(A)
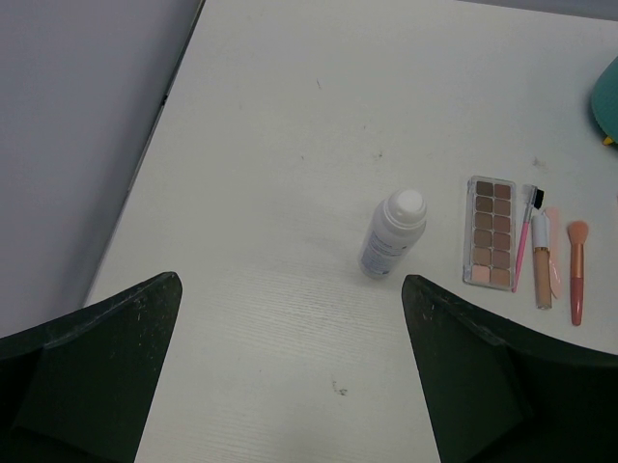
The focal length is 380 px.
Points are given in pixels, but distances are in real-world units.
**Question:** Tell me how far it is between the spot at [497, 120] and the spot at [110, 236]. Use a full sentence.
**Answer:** The 3D distance between the spot at [497, 120] and the spot at [110, 236] comes to 50.0 centimetres.

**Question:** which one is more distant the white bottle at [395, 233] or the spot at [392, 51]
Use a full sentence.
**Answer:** Between the white bottle at [395, 233] and the spot at [392, 51], the object deeper in the scene is the spot at [392, 51].

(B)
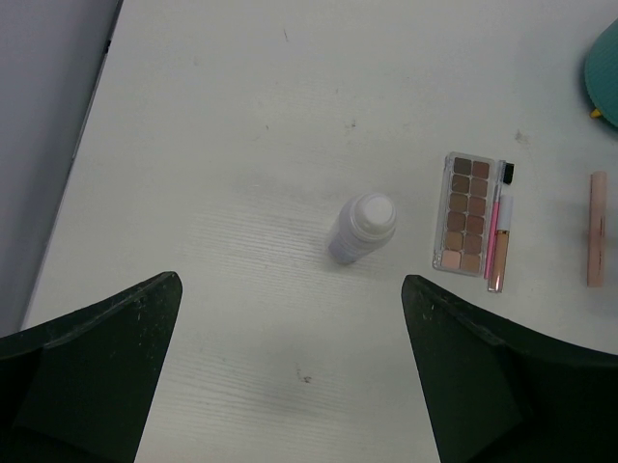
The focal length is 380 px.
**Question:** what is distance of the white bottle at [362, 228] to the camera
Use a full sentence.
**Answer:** The photo places the white bottle at [362, 228] at a depth of 25.2 centimetres.

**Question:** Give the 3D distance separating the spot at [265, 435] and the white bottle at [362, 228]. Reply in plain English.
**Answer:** Straight-line distance, the spot at [265, 435] to the white bottle at [362, 228]: 23.9 centimetres.

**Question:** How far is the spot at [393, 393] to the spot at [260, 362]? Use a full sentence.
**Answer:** The distance of the spot at [393, 393] from the spot at [260, 362] is about 13.5 centimetres.

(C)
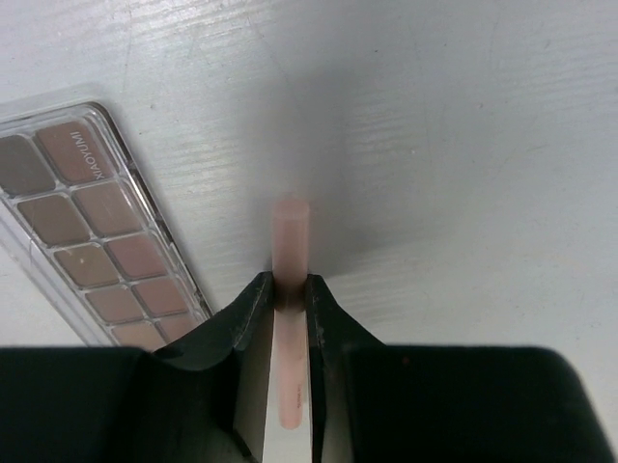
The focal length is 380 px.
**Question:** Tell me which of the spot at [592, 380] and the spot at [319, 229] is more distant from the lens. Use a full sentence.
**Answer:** Ranking the spot at [592, 380] and the spot at [319, 229] by depth, the farther comes out as the spot at [592, 380].

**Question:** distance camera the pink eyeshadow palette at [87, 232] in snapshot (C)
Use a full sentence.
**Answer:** Seen from the camera, the pink eyeshadow palette at [87, 232] in snapshot (C) lies at a depth of 13.1 centimetres.

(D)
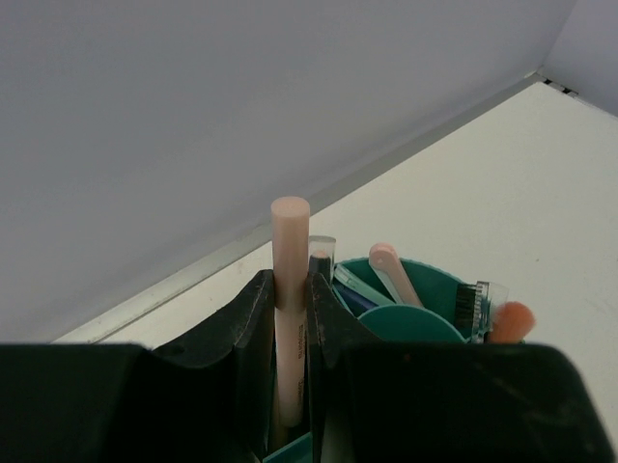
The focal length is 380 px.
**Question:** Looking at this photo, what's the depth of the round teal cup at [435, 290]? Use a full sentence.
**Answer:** The z-distance from the camera to the round teal cup at [435, 290] is 22.6 centimetres.

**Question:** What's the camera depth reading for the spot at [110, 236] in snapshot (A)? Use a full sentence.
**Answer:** Measured from the camera, the spot at [110, 236] in snapshot (A) is 44.6 centimetres away.

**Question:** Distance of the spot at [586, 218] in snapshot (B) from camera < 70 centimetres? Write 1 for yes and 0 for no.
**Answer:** 1

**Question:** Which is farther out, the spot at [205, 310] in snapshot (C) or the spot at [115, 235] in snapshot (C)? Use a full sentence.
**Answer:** Out of the spot at [205, 310] in snapshot (C) and the spot at [115, 235] in snapshot (C), the one further from the camera is the spot at [205, 310] in snapshot (C).

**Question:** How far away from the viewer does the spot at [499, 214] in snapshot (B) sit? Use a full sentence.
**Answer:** The scene depth at the spot at [499, 214] in snapshot (B) is 40.7 centimetres.

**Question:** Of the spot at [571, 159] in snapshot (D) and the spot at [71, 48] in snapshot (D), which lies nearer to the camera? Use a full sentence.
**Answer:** Of the spot at [571, 159] in snapshot (D) and the spot at [71, 48] in snapshot (D), the one in front from the camera's view is the spot at [71, 48] in snapshot (D).

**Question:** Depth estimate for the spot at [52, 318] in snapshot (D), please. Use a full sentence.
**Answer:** The z-distance from the camera to the spot at [52, 318] in snapshot (D) is 29.5 centimetres.

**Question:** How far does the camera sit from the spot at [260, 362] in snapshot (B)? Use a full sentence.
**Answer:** The depth of the spot at [260, 362] in snapshot (B) is 37.4 centimetres.

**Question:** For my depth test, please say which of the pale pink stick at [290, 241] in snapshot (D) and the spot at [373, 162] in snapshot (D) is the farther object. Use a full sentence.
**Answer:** When the pale pink stick at [290, 241] in snapshot (D) and the spot at [373, 162] in snapshot (D) are compared by camera distance, the farther is the spot at [373, 162] in snapshot (D).

